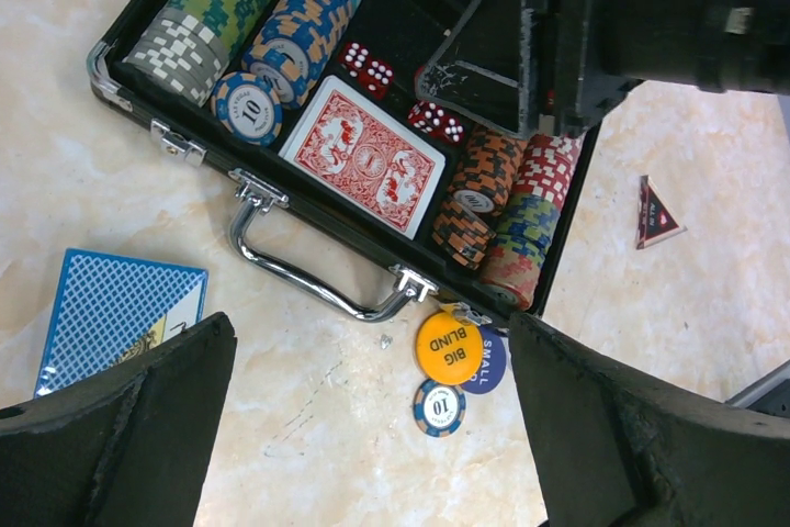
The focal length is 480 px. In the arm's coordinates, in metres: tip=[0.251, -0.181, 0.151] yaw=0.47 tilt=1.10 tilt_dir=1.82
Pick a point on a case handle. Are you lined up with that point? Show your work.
Case handle: pixel (258, 194)
Spot straight below the gripper: (274, 337)
Error right in the image ≈ -0.019 m
Error up in the image ≈ 0.073 m
Image right, in the arm's axes = (cos(yaw), sin(yaw)) = (cos(0.47), sin(0.47)) = (0.892, 0.453)
Image up, in the arm's axes = (-sin(yaw), cos(yaw)) = (-0.453, 0.892)
Move = error right * image right + error up * image up = -0.019 * (0.892, 0.453) + 0.073 * (-0.453, 0.892) = (-0.050, 0.057) m
Goal = tip + move = (0.251, -0.181) + (-0.050, 0.057) = (0.201, -0.124) m
Distance to move = sqrt((-0.050)^2 + 0.057^2) = 0.076 m
Lined up (within 0.02 m)? 0.076 >= 0.02, so no
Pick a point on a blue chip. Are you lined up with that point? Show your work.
Blue chip: pixel (481, 384)
Spot straight below the gripper: (274, 337)
Error right in the image ≈ 0.146 m
Error up in the image ≈ -0.030 m
Image right, in the arm's axes = (cos(yaw), sin(yaw)) = (cos(0.47), sin(0.47)) = (0.892, 0.453)
Image up, in the arm's axes = (-sin(yaw), cos(yaw)) = (-0.453, 0.892)
Move = error right * image right + error up * image up = 0.146 * (0.892, 0.453) + (-0.030) * (-0.453, 0.892) = (0.144, 0.039) m
Goal = tip + move = (0.251, -0.181) + (0.144, 0.039) = (0.395, -0.142) m
Distance to move = sqrt(0.144^2 + 0.039^2) = 0.149 m
Lined up (within 0.02 m)? 0.149 >= 0.02, so no
